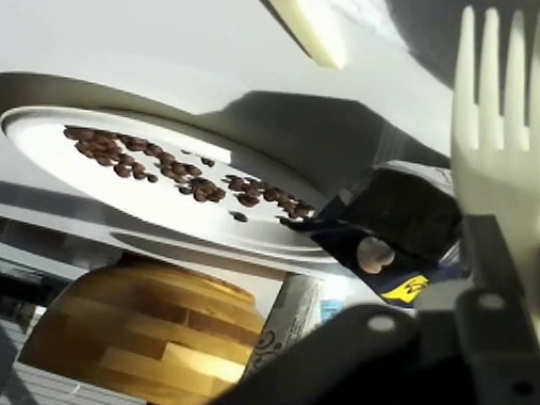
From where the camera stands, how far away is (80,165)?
52.3 cm

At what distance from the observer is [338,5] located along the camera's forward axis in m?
0.246

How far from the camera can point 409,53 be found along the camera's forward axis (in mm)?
260

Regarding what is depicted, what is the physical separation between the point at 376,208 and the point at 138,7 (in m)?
0.118

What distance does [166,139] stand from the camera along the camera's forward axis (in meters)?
0.379

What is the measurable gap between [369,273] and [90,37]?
6.20 inches

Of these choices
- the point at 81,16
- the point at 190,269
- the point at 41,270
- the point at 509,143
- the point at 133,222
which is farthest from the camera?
the point at 41,270

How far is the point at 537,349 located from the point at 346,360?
26mm

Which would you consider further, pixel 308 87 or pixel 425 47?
pixel 308 87

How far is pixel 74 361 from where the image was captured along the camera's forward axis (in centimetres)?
84.8

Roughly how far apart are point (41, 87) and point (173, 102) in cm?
8.0

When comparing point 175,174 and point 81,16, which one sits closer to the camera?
point 81,16

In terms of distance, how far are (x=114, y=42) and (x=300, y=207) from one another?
185 mm

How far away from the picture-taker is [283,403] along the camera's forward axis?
0.102 m

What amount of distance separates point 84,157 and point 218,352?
15.36 inches

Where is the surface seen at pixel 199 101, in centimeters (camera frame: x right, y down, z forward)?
(-3.2, -4.7, 37.2)

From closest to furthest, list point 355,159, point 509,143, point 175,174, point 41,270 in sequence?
1. point 509,143
2. point 355,159
3. point 175,174
4. point 41,270

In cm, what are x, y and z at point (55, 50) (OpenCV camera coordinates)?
(-9.5, -6.9, 36.7)

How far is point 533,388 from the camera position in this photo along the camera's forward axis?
0.307 feet

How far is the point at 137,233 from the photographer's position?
0.777 meters

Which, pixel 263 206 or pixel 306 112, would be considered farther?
pixel 263 206

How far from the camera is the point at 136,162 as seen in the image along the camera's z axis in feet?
1.669

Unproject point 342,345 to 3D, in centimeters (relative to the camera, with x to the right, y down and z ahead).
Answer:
(1.1, 2.1, 11.3)
